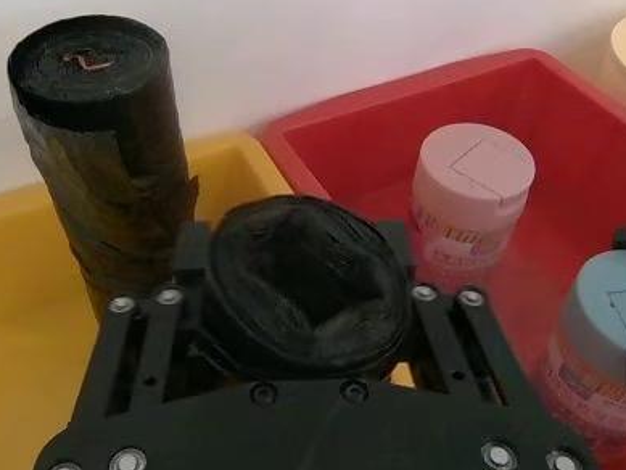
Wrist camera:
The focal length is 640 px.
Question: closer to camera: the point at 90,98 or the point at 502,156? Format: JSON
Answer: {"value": "point at 90,98"}

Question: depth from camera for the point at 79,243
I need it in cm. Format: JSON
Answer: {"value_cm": 21.0}

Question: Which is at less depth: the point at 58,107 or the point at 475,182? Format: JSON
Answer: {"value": "point at 58,107"}

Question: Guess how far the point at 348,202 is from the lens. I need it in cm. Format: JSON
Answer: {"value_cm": 38.1}

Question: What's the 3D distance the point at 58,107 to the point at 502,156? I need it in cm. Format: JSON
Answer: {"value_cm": 19.9}

